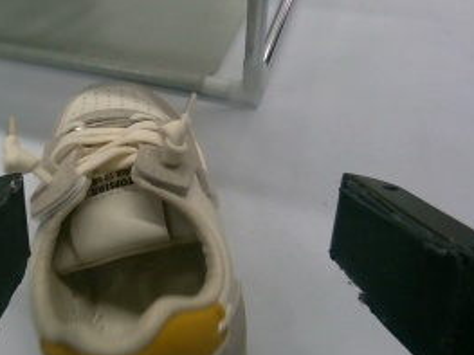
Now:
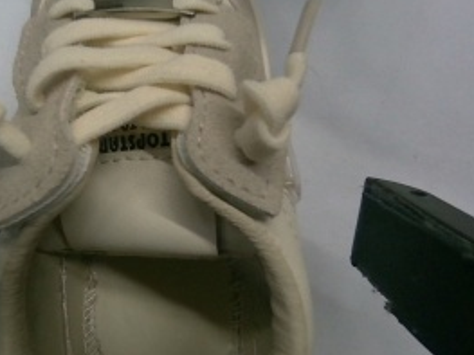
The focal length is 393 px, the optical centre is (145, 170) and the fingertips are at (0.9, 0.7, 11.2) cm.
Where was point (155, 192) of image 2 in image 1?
[126, 206]
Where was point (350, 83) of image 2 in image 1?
[269, 166]
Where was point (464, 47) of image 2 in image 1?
[339, 136]
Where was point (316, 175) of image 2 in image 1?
[258, 229]
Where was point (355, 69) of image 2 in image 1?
[270, 157]
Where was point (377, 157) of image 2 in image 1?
[298, 208]
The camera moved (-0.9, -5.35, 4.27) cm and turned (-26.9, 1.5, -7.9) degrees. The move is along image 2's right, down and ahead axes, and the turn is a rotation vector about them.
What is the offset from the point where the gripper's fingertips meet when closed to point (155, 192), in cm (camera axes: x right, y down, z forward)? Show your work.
In image 1: (126, 206)
Lens distortion: small
Corrected for the turn = (126, 206) rotated by (26.9, -1.5, 7.9) degrees = (122, 10)
Disparity in y = 10 − 192 = -182 px
Pixels from centre = 10 − 170 = -160 px
Depth = (focal length × move down − pixels from centre × move ahead) ÷ disparity = (393 × (-5.35) − (-160) × 4.27) ÷ (-182) = (-2102.55 − (-683.2)) ÷ (-182) = -1419.35 ÷ (-182) = 7.8 cm
Right of the camera = (x − centre x) × depth ÷ focal length = (155 − 145) × 7.8 ÷ 393 = 0.2 cm
Down from the camera = (y − centre y) × depth ÷ focal length = (192 − 170) × 7.8 ÷ 393 = 0.4 cm
Offset = (right, down, depth) − fingertips = (0.2, 0.4, 7.8) − (0.9, 0.7, 11.2) = (-0.7, -0.3, -3.4) cm
Would the fingertips close on that exact spot? maybe
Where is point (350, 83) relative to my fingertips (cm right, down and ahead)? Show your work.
In image 1: (269, 166)
Lens distortion: small
Corrected for the turn = (269, 166) rotated by (26.9, -1.5, 7.9) degrees = (284, -13)
Disparity in y = -13 − 83 = -96 px
Pixels from centre = -13 − 170 = -183 px
Depth = (focal length × move down − pixels from centre × move ahead) ÷ disparity = (393 × (-5.35) − (-183) × 4.27) ÷ (-96) = (-2102.55 − (-781.41)) ÷ (-96) = -1321.14 ÷ (-96) = 13.8 cm
Right of the camera = (x − centre x) × depth ÷ focal length = (350 − 145) × 13.8 ÷ 393 = 7.2 cm
Down from the camera = (y − centre y) × depth ÷ focal length = (83 − 170) × 13.8 ÷ 393 = -3.1 cm
Offset = (right, down, depth) − fingertips = (7.2, -3.1, 13.8) − (0.9, 0.7, 11.2) = (6.3, -3.8, 2.6) cm
Would the fingertips close on that exact spot? no
